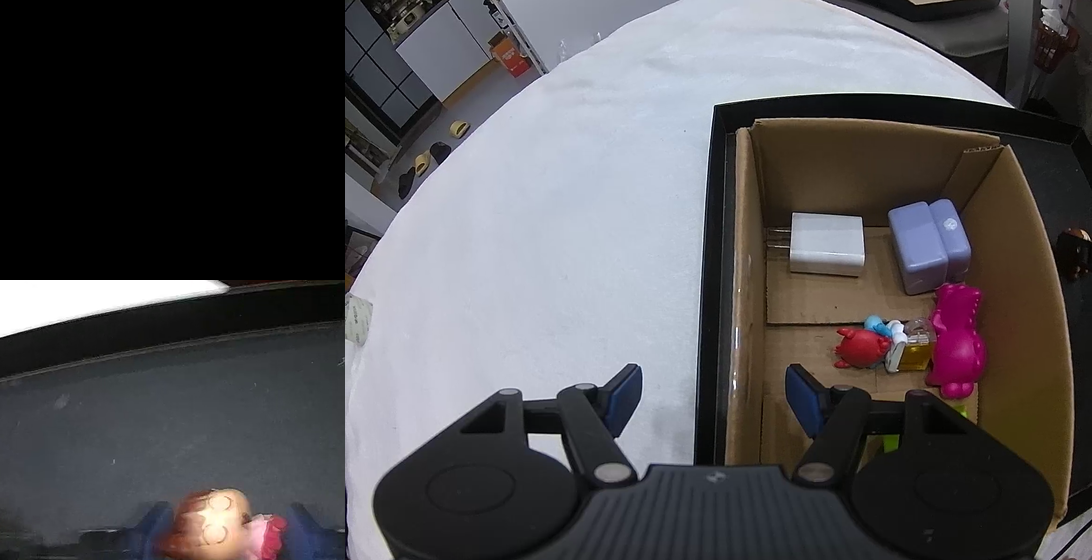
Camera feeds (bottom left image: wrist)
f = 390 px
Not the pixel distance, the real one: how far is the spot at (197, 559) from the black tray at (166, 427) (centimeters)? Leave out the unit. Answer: 9
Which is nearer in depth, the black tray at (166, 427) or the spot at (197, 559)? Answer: spot at (197, 559)
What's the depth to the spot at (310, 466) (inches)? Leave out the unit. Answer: 7
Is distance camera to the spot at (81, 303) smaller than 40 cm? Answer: yes
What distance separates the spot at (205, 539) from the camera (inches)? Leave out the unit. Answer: 5
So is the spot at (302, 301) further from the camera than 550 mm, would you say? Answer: no
